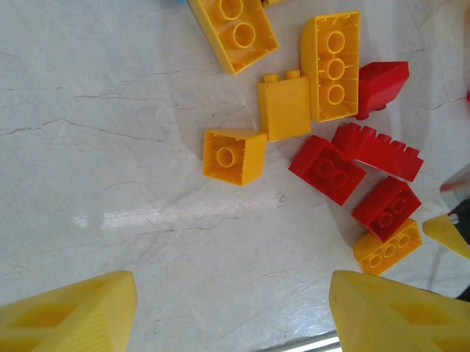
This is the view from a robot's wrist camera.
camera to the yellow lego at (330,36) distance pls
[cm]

17.8 cm.

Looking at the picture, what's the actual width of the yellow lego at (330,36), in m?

0.037 m.

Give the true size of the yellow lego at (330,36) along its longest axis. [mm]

63 mm.

